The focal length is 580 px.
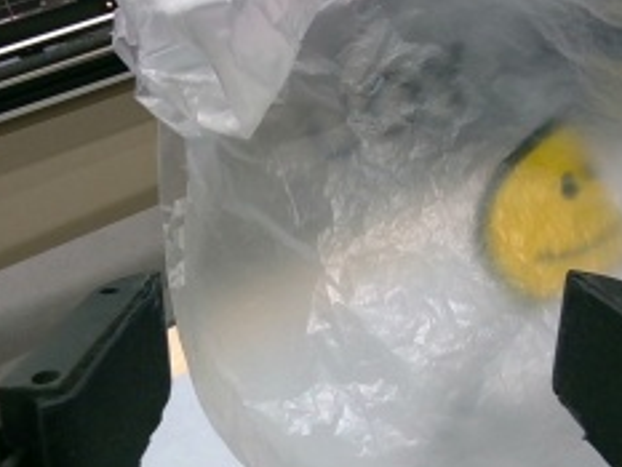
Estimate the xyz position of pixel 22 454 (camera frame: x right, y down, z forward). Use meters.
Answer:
(-0.034, 0.026, 0.066)

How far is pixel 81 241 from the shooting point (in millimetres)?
2456

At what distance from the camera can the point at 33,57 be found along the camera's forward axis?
171.0cm

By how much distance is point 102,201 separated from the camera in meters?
1.643

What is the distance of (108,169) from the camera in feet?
5.301

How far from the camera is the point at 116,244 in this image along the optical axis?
2.369 metres

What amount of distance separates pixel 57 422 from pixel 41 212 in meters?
1.649

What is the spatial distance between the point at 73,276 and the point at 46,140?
832 mm

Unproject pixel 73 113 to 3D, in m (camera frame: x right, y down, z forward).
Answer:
(-0.611, -0.307, 1.514)

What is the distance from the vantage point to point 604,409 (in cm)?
8.8

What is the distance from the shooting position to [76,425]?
6.7 centimetres

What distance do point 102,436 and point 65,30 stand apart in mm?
1933

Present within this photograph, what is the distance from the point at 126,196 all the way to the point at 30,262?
97.3 cm

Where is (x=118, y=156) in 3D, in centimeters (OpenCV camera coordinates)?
(-53.0, -21.2, 161.9)

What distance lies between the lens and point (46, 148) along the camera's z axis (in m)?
1.511

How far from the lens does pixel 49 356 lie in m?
0.074
